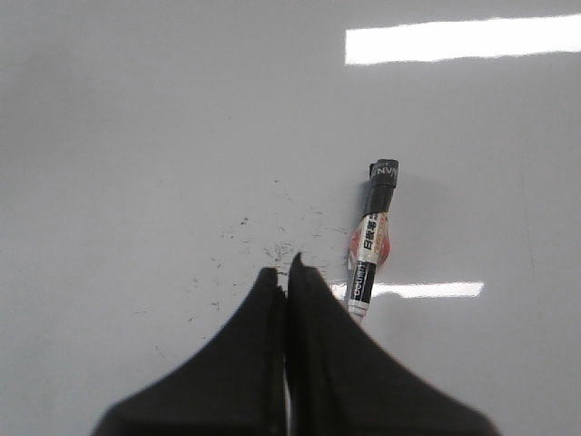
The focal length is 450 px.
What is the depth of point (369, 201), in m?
0.33
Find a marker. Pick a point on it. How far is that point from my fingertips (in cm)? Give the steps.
Where the fingertips would meet: pixel (289, 326), depth ~ 11.6 cm
Marker: pixel (369, 240), depth ~ 31.9 cm
Ahead = object depth - fingertip depth = 31.9 - 11.6 = 20.3 cm
Right of the fingertips ~ 5.7 cm
Down from the fingertips ~ -0.4 cm
Total distance = sqrt(ahead**2 + right**2 + down**2) = sqrt(20.3**2 + 5.7**2 + (-0.4)**2) = 21.1 cm
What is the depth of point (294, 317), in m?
0.10
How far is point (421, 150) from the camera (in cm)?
36.3
